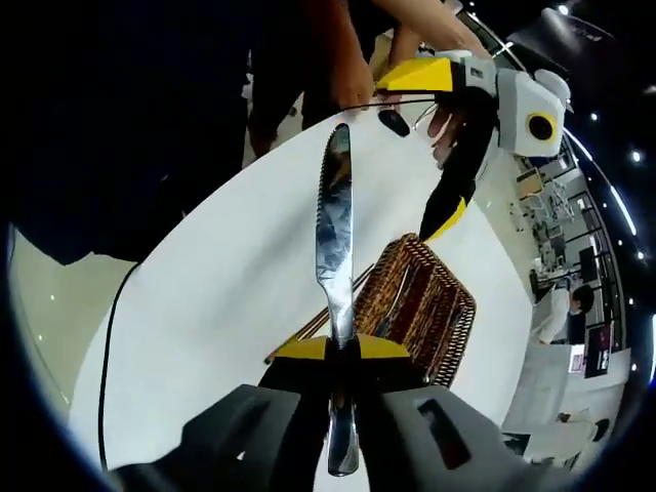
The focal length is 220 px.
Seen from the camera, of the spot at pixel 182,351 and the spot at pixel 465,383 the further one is the spot at pixel 465,383.
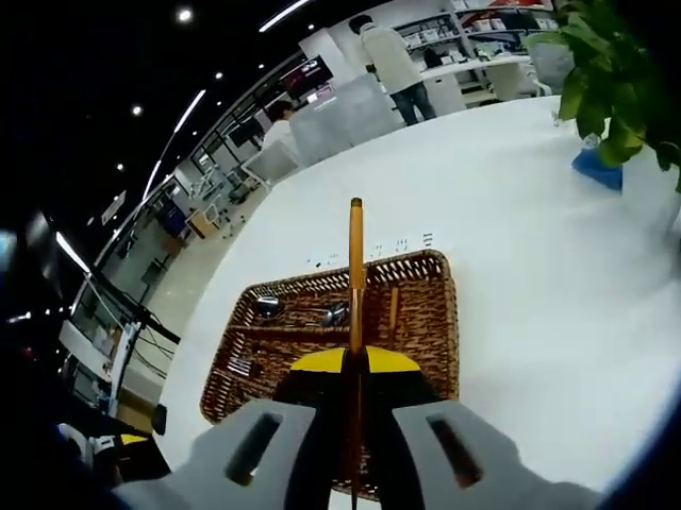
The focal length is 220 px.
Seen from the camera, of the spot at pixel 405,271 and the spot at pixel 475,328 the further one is the spot at pixel 405,271.
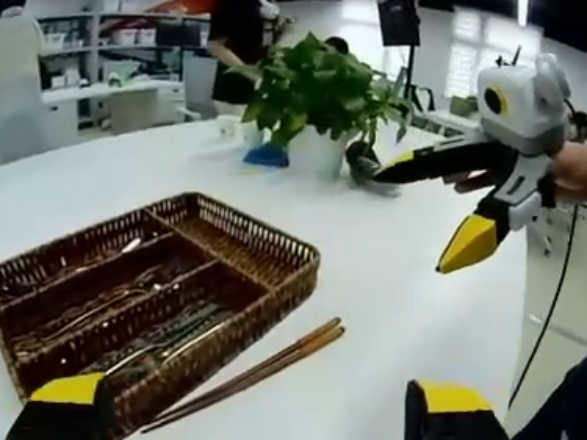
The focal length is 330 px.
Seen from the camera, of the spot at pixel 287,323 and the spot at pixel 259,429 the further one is the spot at pixel 287,323.
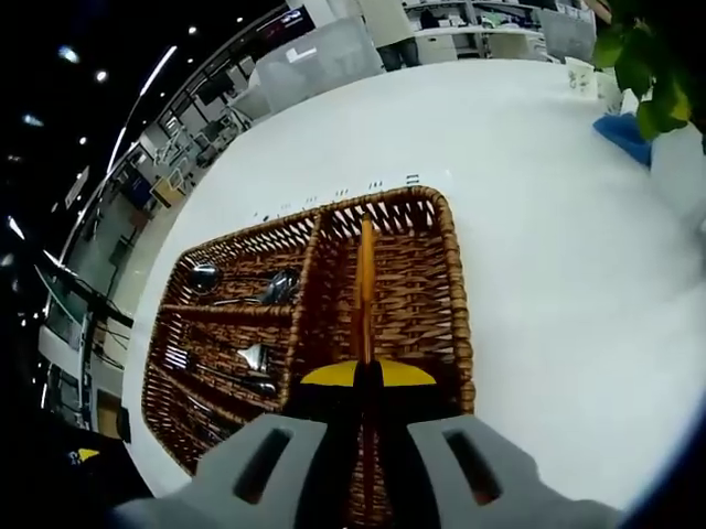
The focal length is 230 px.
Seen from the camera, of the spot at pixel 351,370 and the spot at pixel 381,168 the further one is the spot at pixel 381,168.
